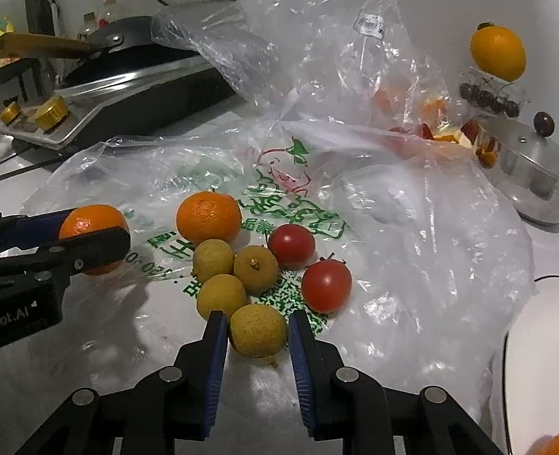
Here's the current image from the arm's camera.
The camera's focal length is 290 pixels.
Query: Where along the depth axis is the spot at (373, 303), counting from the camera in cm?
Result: 15.3 centimetres
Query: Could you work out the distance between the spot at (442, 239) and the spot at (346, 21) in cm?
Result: 24.6 centimetres
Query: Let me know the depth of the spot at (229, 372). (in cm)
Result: 12.5 centimetres
